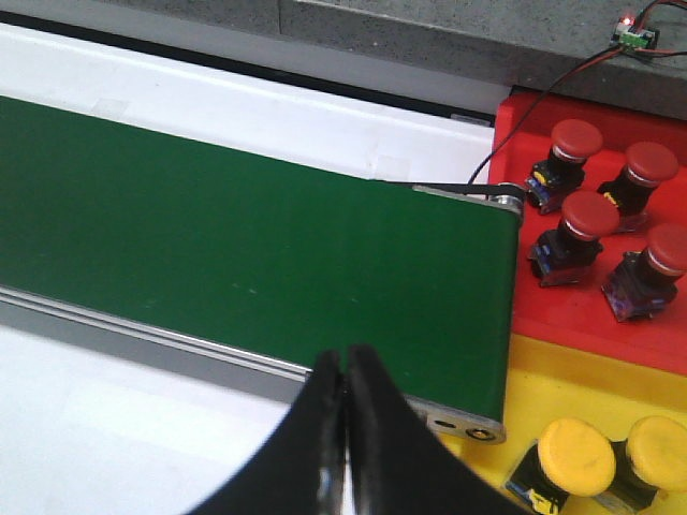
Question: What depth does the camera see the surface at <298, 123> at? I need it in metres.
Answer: 0.509 metres

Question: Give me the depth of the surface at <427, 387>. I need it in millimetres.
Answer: 295 millimetres

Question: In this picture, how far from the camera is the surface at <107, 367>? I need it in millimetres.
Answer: 366 millimetres

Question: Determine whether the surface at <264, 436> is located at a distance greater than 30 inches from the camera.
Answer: no

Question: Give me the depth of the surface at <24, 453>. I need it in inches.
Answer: 13.0 inches

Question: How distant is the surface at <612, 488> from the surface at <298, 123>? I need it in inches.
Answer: 15.0 inches

